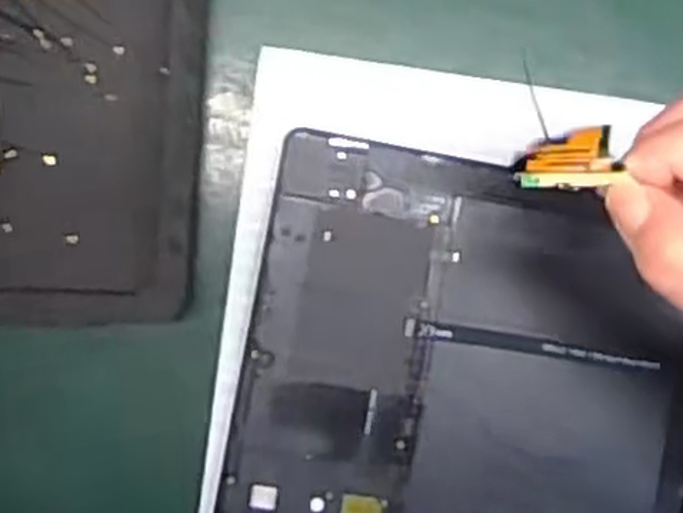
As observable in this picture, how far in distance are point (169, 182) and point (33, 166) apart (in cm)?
4.7

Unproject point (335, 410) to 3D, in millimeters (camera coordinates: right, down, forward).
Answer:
(-2, 58, 376)

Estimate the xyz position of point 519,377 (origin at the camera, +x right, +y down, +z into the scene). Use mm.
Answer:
(68, 47, 375)

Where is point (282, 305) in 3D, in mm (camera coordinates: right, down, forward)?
(-22, 18, 374)

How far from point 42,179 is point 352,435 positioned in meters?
0.145

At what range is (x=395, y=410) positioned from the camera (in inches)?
14.81

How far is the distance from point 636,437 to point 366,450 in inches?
4.15

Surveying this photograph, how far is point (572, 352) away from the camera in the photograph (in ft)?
1.228

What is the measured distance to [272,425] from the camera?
375mm

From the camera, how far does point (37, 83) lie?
1.161 ft

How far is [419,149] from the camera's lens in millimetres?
368

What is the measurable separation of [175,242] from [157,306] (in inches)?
0.91

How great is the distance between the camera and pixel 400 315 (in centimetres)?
37.4

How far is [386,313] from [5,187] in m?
0.142

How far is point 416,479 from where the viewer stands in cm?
37.8

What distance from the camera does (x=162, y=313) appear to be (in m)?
0.354

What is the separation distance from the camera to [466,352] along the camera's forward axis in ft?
1.229
